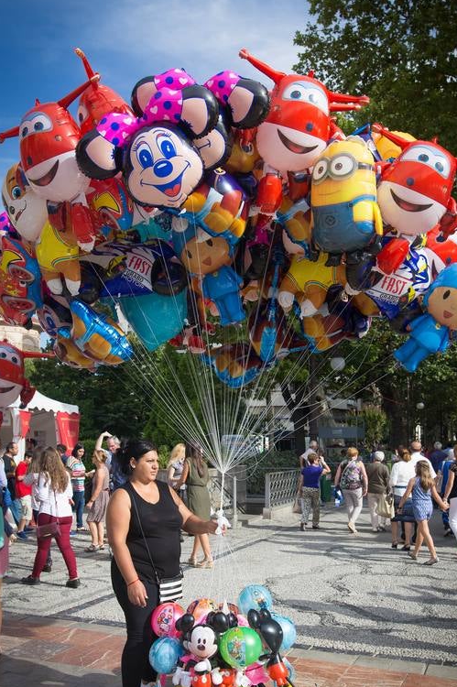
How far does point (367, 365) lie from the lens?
922 inches

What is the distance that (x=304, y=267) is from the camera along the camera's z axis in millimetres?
5270

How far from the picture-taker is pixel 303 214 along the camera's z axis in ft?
16.0

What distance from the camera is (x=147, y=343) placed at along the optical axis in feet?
19.3

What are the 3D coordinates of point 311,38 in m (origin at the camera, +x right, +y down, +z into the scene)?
(2.06, -7.50, 16.76)

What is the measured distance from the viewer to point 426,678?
4884 millimetres

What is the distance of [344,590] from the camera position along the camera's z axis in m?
7.84

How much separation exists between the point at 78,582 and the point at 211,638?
4.44 metres

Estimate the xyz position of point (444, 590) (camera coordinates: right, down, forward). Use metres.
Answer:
(2.55, 2.91, 7.81)

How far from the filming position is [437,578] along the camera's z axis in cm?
845

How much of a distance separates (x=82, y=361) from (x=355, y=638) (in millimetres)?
3492

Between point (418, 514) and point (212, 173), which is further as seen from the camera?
point (418, 514)

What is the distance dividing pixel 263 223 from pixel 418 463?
5720 millimetres

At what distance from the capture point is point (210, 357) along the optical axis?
6.52m

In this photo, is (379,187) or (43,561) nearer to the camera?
(379,187)

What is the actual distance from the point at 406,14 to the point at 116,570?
42.8ft

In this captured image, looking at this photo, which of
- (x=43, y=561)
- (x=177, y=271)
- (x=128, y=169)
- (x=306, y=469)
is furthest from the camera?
(x=306, y=469)

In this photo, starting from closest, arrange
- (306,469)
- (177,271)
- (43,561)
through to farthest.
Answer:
1. (177,271)
2. (43,561)
3. (306,469)

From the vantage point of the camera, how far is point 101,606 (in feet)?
23.4

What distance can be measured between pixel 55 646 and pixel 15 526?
22.7 feet

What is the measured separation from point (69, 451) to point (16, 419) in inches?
53.1

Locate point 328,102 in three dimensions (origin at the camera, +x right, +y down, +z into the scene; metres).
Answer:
(0.71, -1.70, 4.80)

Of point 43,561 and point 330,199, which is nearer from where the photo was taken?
point 330,199
